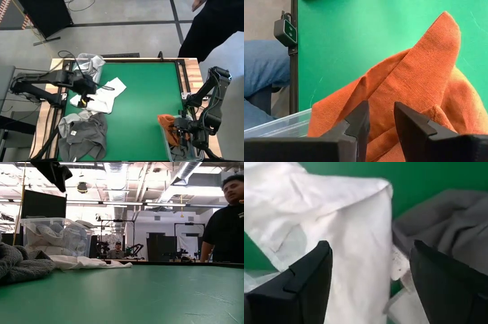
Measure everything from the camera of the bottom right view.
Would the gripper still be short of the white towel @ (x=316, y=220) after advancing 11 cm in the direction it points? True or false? true
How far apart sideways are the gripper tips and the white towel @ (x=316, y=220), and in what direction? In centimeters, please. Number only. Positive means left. +6.1
